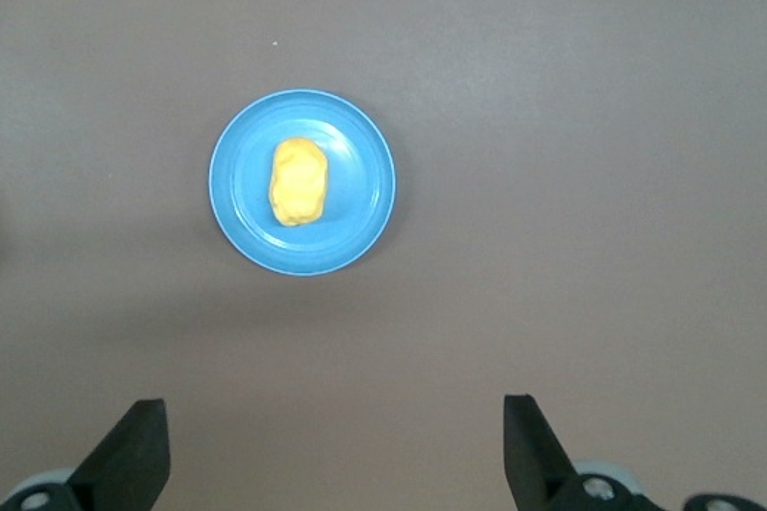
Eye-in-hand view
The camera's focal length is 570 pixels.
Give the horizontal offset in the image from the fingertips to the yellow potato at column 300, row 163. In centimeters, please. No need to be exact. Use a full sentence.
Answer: Seen from the wrist camera, the yellow potato at column 300, row 163 is offset from the fingertips by 6 centimeters left.
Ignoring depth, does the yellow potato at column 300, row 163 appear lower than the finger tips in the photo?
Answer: No.
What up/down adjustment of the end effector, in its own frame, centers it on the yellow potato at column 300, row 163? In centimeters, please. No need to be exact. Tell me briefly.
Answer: It's 5 centimeters up in the gripper's frame.
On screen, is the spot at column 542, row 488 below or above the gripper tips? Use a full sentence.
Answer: The spot at column 542, row 488 appears below the gripper tips in the frame.
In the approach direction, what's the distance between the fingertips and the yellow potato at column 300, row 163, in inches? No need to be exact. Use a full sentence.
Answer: Along where the gripper points, the separation between its tips and the yellow potato at column 300, row 163 is 16 inches.
